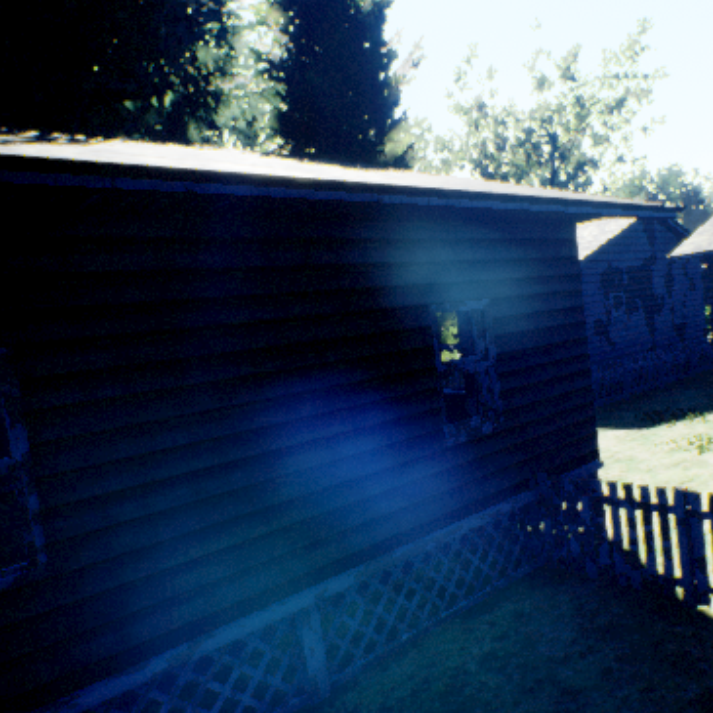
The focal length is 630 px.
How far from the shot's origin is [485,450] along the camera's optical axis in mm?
7375

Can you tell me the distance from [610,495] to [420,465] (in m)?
2.27

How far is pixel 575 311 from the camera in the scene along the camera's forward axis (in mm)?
8639

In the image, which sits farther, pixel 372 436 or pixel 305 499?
pixel 372 436

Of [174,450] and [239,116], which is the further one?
[239,116]

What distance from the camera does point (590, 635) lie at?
242 inches

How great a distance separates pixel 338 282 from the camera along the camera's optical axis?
6186 millimetres

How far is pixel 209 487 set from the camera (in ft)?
17.4

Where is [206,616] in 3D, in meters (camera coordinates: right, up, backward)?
(-1.21, -2.12, -5.24)

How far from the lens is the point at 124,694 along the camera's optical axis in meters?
4.94

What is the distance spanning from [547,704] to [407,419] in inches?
116

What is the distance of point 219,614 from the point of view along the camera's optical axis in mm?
5315

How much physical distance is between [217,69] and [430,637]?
2053cm

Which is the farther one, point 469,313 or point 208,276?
point 469,313

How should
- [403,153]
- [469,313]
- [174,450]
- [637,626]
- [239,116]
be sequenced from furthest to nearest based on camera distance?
[239,116] > [403,153] > [469,313] > [637,626] > [174,450]

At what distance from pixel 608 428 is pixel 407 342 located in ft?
36.6

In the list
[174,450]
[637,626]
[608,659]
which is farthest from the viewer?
[637,626]

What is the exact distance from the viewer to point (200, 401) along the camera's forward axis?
530 centimetres

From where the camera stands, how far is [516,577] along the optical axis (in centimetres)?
773

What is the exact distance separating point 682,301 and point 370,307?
23.8 meters

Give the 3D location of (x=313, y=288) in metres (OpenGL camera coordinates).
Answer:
(-0.39, 0.65, -6.01)

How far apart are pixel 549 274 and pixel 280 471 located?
4.73 metres

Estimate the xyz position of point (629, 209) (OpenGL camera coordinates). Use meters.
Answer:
(3.33, 1.78, -7.30)
